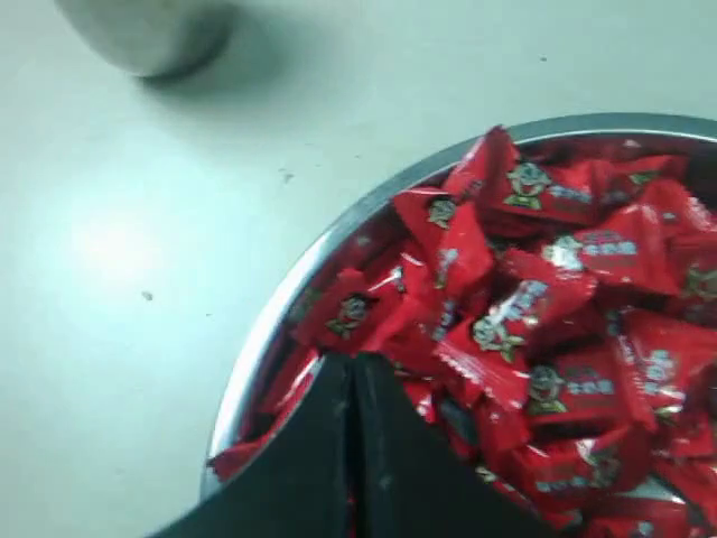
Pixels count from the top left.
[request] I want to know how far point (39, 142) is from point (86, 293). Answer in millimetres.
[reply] about 94 mm
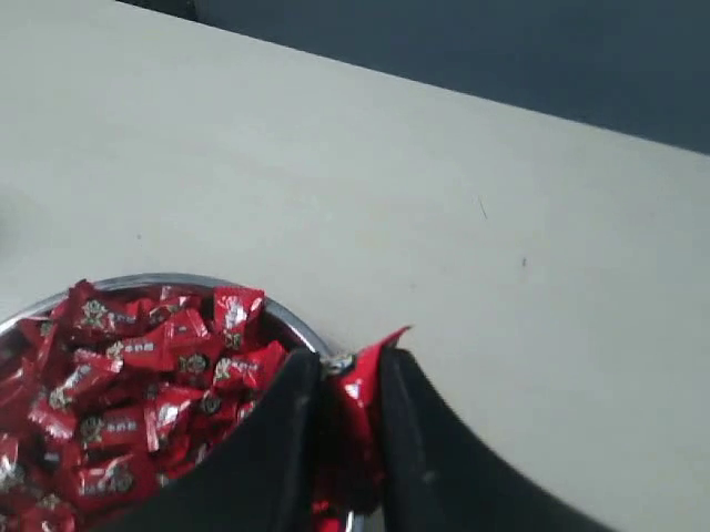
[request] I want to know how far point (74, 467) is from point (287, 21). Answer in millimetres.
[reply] about 715 mm
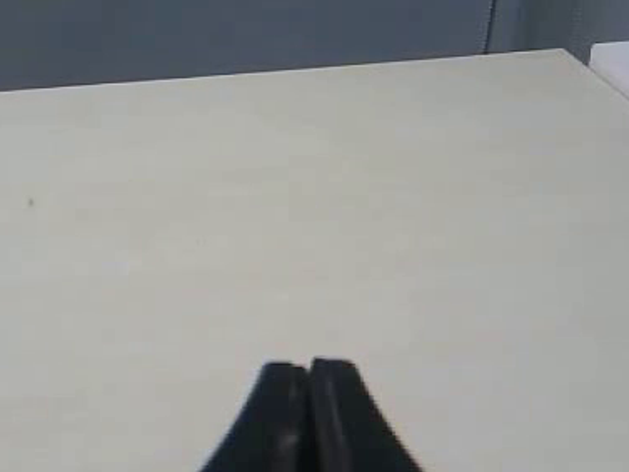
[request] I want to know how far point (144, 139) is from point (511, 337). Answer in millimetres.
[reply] about 303 mm
